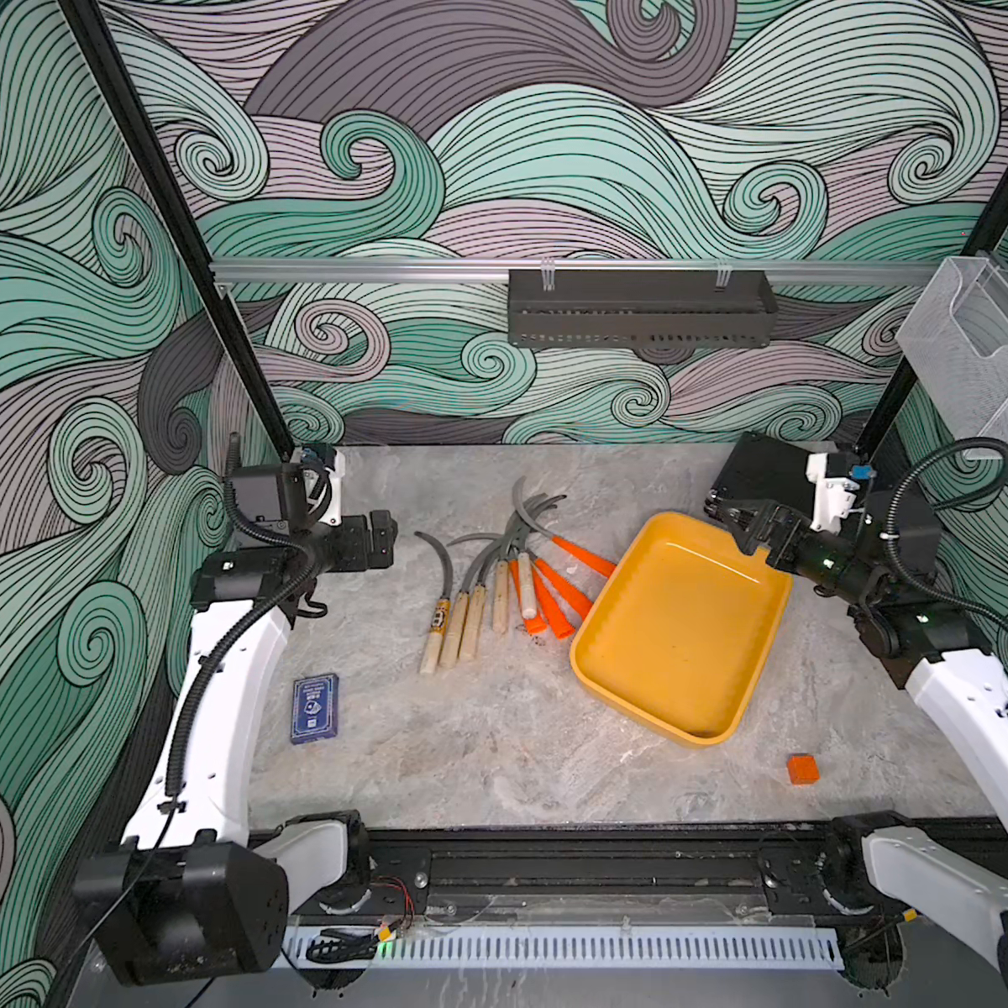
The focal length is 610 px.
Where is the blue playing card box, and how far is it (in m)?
(316, 697), 0.884 m
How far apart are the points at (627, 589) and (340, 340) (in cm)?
67.0
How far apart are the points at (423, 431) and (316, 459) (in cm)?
56.9
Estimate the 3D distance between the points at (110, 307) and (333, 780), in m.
0.687
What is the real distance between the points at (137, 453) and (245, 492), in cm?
40.1
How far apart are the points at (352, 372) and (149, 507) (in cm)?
42.6
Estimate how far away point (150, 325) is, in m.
0.866
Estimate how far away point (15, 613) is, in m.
0.650
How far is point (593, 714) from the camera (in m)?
0.892
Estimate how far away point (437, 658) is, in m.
0.927
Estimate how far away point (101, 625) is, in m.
0.773
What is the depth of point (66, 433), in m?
0.716
